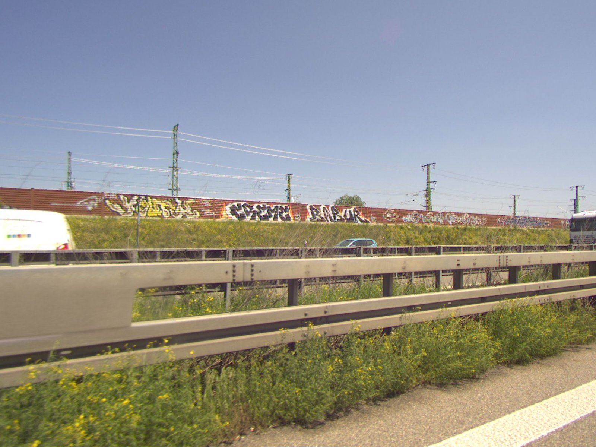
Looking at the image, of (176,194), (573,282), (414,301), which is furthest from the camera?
(176,194)

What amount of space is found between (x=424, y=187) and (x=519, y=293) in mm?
64694

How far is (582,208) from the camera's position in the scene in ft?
115

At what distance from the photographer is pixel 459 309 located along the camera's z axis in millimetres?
4499

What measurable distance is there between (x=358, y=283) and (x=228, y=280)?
3237mm

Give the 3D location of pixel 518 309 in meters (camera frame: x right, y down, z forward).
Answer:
(2.67, 1.00, 4.35)

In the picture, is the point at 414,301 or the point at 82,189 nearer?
the point at 414,301

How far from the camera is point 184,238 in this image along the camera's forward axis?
7767 mm

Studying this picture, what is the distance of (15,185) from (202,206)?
49.3 feet

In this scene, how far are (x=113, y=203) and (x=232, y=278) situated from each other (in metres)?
34.1

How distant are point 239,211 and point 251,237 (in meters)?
5.20

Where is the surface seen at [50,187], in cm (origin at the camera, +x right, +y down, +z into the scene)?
(-2068, -287, 3118)

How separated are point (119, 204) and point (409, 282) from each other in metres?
32.6

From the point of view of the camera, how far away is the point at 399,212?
5045 centimetres

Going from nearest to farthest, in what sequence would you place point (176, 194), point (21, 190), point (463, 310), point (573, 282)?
point (463, 310) → point (573, 282) → point (21, 190) → point (176, 194)

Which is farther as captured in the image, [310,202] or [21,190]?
[310,202]

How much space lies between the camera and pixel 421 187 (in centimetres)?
6629

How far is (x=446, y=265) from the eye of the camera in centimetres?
477

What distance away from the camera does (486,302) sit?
4.71m

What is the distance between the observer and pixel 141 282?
9.75ft

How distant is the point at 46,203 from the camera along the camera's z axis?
102 ft

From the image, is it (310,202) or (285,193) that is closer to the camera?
(310,202)

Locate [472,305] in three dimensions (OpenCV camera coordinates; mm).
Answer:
(2233, 1005, 4639)
